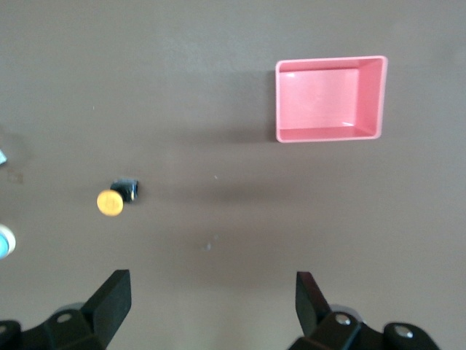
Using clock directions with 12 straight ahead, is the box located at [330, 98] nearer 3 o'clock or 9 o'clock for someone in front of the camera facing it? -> 9 o'clock
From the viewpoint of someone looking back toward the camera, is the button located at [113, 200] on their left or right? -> right
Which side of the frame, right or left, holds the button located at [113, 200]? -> left
